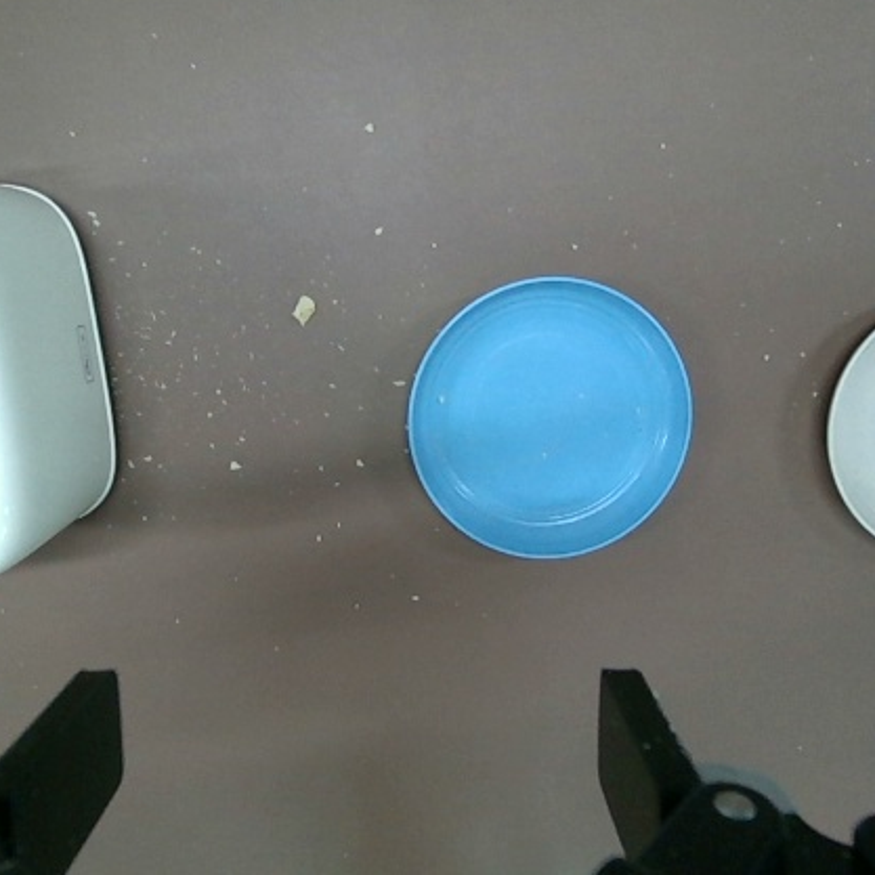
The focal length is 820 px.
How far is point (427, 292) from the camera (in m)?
0.569
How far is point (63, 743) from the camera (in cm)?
12.6
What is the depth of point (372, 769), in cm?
61.8
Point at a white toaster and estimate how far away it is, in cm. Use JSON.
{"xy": [19, 351], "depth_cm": 43.4}
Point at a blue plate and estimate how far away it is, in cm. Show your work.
Position in the image: (552, 414)
Edge pixels: (408, 418), (693, 418)
Size in pixels = 693 - 408 = 285 px
Physical size: about 20.0 cm
Distance from the camera = focal length * physical size / size in pixels = 820 * 20.0 / 285 = 57.5 cm
